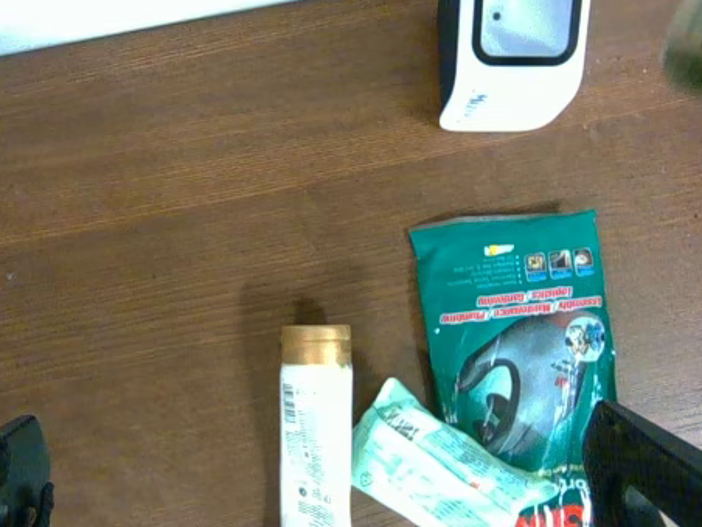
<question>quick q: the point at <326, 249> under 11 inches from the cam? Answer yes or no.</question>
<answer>No</answer>
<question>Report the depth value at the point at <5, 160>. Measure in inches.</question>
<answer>14.0 inches</answer>
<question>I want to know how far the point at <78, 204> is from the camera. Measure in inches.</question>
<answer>14.2 inches</answer>
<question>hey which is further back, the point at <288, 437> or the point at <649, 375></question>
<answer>The point at <649, 375></answer>
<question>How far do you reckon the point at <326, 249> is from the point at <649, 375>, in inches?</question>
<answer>10.6 inches</answer>
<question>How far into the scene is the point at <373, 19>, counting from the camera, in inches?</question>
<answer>16.3 inches</answer>
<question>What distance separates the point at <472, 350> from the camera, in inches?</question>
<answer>14.7 inches</answer>
